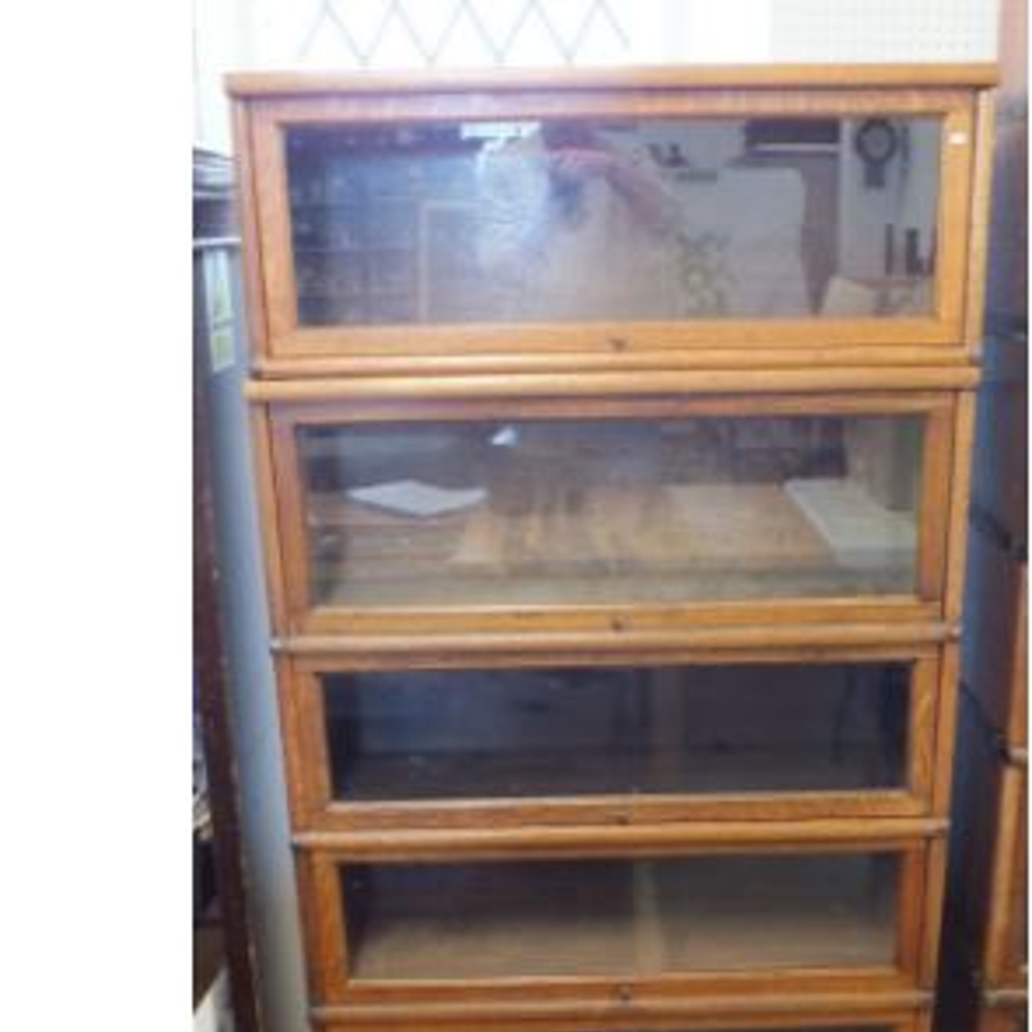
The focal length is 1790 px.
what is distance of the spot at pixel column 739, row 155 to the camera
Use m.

2.14 metres

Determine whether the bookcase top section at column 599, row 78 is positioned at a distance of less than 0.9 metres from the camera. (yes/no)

No

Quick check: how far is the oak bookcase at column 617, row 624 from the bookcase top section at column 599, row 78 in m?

0.65 metres

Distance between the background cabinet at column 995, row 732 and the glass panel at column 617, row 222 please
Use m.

0.83 metres

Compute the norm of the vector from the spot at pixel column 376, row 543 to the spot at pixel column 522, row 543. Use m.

0.19 metres

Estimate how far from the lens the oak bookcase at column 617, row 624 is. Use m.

2.25 metres

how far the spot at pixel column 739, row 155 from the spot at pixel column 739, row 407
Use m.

0.30 metres

